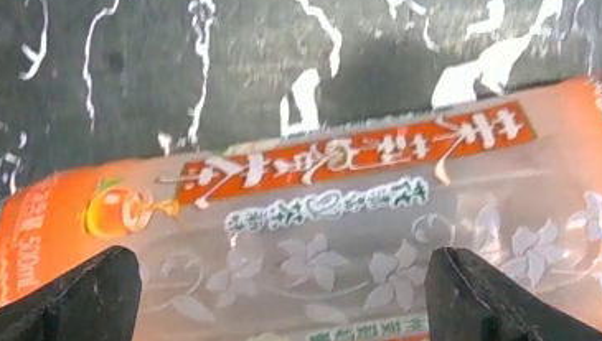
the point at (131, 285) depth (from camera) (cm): 14.6
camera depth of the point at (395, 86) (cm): 21.0
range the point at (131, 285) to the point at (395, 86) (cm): 10.2
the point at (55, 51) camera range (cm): 21.9
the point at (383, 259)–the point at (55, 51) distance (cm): 12.5
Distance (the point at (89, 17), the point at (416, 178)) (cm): 11.8
